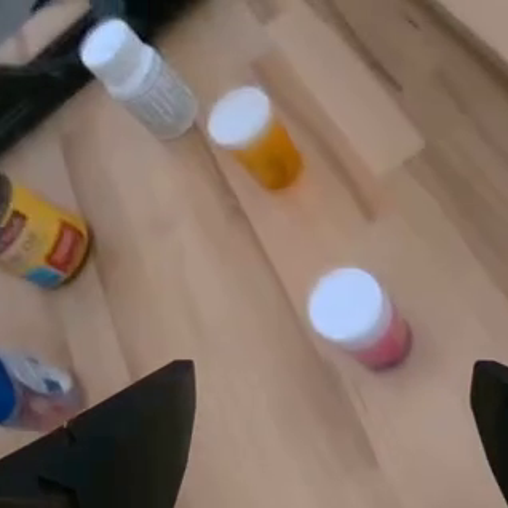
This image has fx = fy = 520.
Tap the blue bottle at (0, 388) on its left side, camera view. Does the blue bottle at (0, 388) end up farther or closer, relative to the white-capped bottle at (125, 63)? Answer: closer
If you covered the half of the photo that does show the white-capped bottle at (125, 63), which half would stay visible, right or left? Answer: right
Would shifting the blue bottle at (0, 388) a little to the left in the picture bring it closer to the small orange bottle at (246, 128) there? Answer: no
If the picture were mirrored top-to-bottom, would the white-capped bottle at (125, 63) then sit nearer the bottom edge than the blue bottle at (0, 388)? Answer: yes
